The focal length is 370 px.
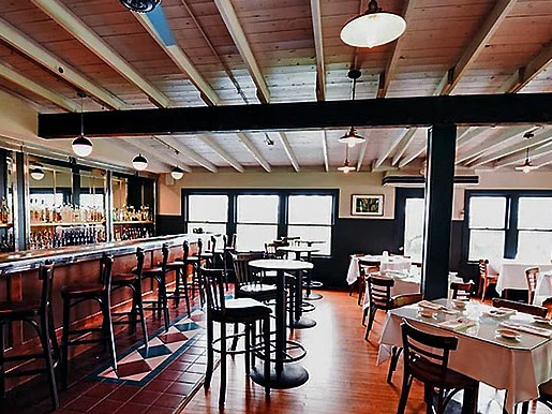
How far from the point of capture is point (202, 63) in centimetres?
362

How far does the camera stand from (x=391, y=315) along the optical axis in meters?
3.15

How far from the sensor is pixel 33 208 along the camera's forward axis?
5311mm

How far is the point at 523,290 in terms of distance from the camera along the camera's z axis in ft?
21.9

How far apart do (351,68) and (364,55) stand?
0.27 metres

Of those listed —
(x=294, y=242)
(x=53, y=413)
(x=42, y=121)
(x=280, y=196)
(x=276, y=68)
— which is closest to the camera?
(x=53, y=413)

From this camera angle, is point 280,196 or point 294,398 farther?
point 280,196

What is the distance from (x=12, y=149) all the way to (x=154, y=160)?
336 cm

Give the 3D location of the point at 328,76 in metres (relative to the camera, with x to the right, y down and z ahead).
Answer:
(0.53, -1.34, 3.95)

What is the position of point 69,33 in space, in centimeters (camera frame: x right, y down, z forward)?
(-167, -139, 300)

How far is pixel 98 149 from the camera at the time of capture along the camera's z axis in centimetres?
625

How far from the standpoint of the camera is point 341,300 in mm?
6876

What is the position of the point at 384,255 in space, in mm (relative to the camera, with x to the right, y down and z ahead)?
(1963, 900, 6911)

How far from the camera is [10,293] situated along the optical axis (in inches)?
123

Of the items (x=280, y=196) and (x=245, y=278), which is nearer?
(x=245, y=278)

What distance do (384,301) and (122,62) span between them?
3906mm

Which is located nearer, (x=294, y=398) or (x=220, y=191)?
(x=294, y=398)

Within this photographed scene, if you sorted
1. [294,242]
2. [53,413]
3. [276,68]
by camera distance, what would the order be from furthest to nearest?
[294,242], [276,68], [53,413]

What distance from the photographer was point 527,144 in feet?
19.1

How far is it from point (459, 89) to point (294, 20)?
7.62 feet

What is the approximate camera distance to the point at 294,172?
835 cm

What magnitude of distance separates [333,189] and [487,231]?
3222mm

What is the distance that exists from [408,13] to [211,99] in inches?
90.0
